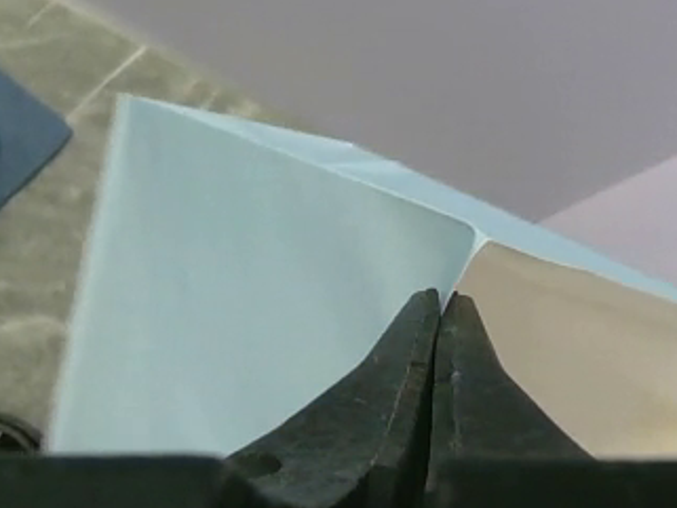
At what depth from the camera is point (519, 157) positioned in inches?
26.02

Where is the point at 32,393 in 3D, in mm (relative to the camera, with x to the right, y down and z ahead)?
(-188, 86, 558)

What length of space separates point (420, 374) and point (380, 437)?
21 mm

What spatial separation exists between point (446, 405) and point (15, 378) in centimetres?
51.3

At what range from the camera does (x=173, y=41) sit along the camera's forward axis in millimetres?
656

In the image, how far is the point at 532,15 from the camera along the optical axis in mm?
522

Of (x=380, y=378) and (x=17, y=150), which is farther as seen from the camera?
(x=17, y=150)

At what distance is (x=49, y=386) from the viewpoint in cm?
56.4

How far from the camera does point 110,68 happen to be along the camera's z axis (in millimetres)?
643

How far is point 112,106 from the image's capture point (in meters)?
0.64

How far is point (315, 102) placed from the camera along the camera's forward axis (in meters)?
0.68

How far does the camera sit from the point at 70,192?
604 millimetres

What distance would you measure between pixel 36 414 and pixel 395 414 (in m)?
0.51

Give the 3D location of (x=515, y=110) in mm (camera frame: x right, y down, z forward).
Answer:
(134, -109, 612)

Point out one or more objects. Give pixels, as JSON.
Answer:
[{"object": "light blue paper bag", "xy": [245, 281]}]

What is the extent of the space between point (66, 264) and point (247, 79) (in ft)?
0.66

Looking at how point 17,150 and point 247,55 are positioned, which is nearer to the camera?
point 17,150
